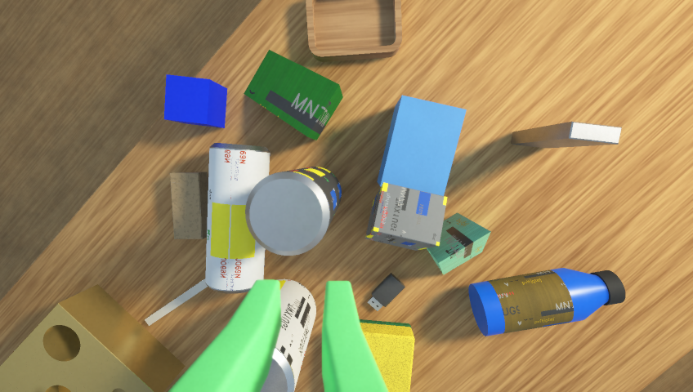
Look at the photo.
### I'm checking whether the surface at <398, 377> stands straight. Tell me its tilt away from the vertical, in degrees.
90

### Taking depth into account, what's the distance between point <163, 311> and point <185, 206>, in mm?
122

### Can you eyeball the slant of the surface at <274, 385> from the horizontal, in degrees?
0

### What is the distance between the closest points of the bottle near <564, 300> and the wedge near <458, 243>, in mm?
20

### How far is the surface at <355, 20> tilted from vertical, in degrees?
90

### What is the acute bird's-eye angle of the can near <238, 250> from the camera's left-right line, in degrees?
86

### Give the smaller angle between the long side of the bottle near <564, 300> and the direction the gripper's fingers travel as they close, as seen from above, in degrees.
13

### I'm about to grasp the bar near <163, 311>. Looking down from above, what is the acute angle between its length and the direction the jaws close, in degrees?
35

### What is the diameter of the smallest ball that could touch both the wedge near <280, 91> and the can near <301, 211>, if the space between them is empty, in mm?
26

